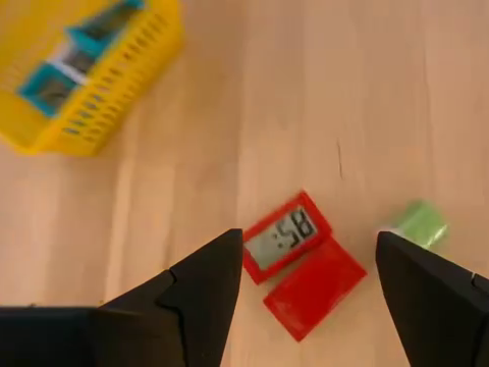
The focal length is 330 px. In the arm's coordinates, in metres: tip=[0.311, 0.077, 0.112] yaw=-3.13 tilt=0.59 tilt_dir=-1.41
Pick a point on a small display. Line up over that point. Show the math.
Small display: pixel (283, 237)
Going straight down, the gripper lands at: (311, 254)
Offset right in the picture ~ -0.018 m
Offset up in the picture ~ 0.011 m
Picture right, in the arm's axes = (cos(yaw), sin(yaw)) = (cos(-3.13), sin(-3.13)) = (-1.000, -0.012)
Picture up, in the arm's axes = (-sin(yaw), cos(yaw)) = (0.012, -1.000)
Move = offset right * picture right + offset up * picture up = -0.018 * (-1.000, -0.012) + 0.011 * (0.012, -1.000) = (0.018, -0.011) m
New position = tip + move = (0.311, 0.077) + (0.018, -0.011) = (0.329, 0.066) m
Distance to move = sqrt(0.018**2 + (-0.011)**2) = 0.021 m
Lined up already (within 0.02 m)? 0.021 >= 0.02, so no
